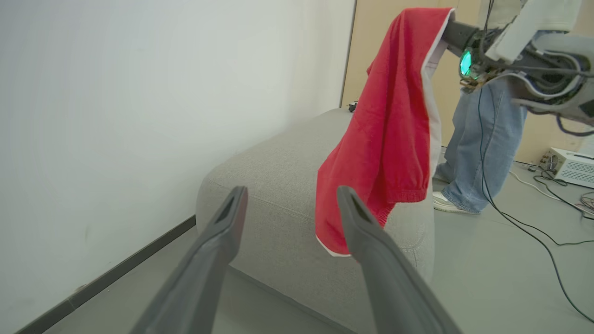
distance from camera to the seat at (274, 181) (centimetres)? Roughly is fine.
55 cm

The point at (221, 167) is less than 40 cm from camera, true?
no

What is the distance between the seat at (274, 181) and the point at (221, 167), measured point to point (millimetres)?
178 mm

